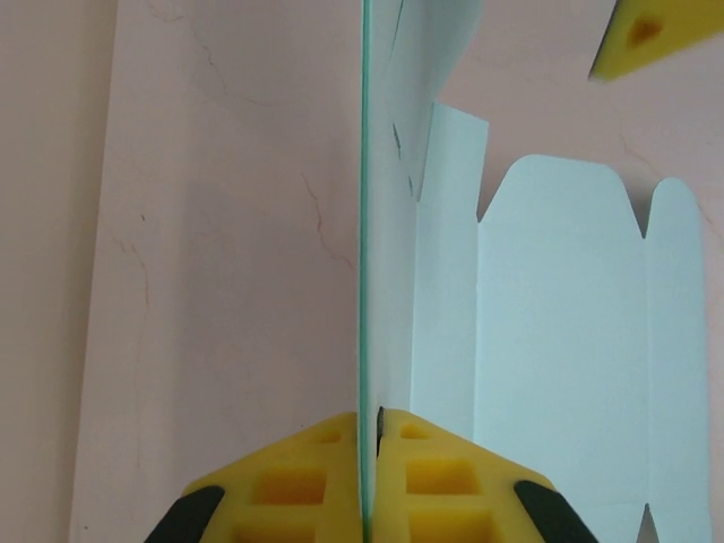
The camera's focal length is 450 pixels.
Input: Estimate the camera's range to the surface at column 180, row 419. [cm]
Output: 35.8 cm
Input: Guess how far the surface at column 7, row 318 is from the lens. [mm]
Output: 347 mm
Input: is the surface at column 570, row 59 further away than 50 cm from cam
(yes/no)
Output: no
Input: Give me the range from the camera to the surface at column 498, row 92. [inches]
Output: 12.0 in
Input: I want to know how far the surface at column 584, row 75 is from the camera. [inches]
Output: 11.3 in
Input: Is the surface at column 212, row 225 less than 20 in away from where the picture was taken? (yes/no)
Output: yes
